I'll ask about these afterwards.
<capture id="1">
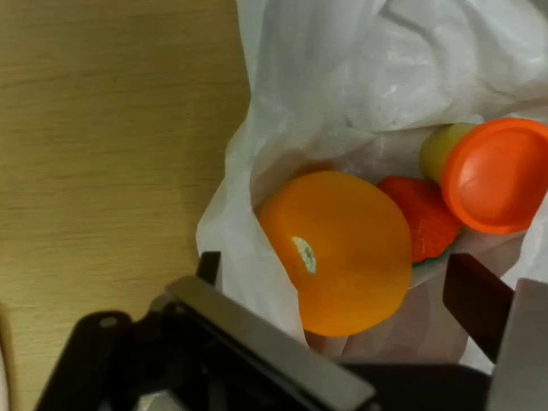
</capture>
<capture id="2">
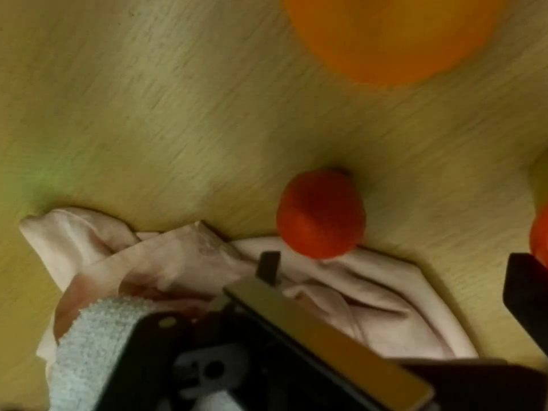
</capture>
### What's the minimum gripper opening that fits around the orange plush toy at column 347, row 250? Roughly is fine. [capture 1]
Roughly 6cm.

